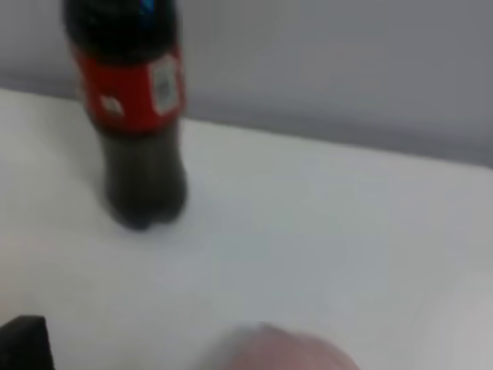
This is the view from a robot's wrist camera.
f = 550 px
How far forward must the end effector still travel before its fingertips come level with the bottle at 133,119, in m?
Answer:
Depth-wise, along the approach, the bottle at 133,119 lies in front of the fingers by 0.221 m.
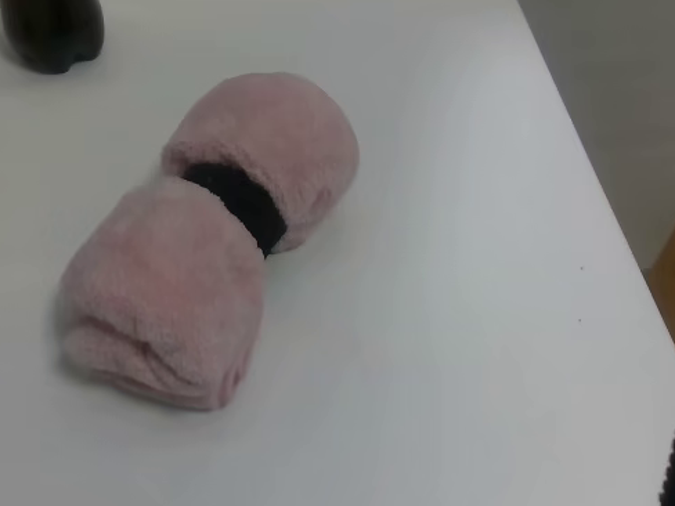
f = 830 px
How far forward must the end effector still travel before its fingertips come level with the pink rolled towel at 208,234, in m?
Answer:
Depth-wise, along the approach, the pink rolled towel at 208,234 lies in front of the fingers by 0.252 m.
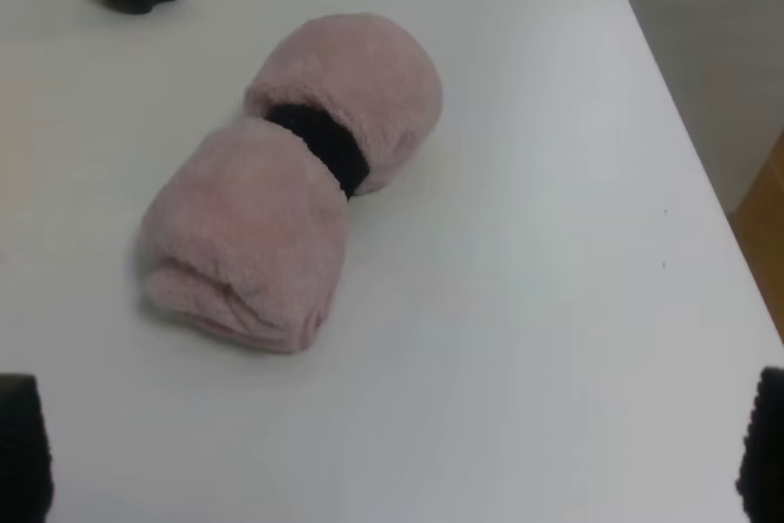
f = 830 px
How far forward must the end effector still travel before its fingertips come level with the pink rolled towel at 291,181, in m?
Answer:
Depth-wise, along the approach, the pink rolled towel at 291,181 lies in front of the fingers by 0.249 m.
